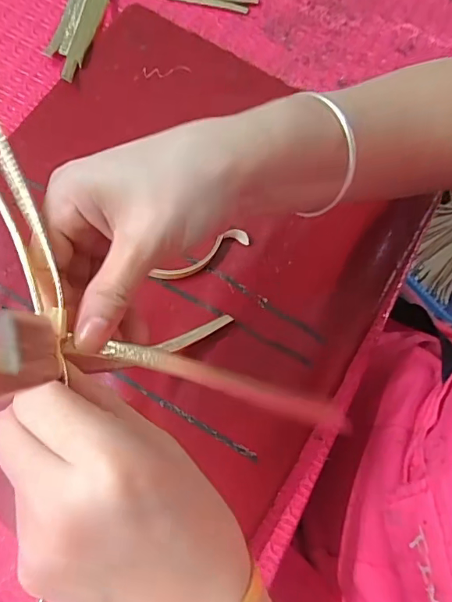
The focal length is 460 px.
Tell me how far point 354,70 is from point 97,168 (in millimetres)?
357

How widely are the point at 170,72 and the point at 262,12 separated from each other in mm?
130

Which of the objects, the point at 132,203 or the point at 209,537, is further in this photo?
the point at 132,203

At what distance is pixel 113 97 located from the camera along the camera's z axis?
1.281 ft

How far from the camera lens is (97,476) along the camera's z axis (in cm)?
11.7

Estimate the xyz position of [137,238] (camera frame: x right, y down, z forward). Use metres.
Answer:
(-0.036, -0.023, 0.178)

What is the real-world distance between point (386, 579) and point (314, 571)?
70 millimetres

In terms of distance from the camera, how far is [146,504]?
122 millimetres

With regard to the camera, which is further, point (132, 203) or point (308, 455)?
point (308, 455)

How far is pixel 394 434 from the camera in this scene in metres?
0.37

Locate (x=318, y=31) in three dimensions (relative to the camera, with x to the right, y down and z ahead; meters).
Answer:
(0.076, -0.245, 0.476)

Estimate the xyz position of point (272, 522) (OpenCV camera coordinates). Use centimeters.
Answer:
(2.8, 15.1, 30.9)

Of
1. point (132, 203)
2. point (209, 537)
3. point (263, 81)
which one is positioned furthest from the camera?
point (263, 81)

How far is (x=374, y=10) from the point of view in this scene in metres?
0.49

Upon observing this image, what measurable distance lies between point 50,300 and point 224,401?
0.16 meters

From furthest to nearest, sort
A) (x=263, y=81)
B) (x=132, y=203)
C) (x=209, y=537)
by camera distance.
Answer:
(x=263, y=81) → (x=132, y=203) → (x=209, y=537)

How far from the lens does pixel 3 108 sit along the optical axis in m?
0.39

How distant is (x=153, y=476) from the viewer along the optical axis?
127 millimetres

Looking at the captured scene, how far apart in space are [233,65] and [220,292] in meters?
0.21

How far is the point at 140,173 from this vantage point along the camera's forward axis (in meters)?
0.18

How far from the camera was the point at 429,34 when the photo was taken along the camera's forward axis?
490mm
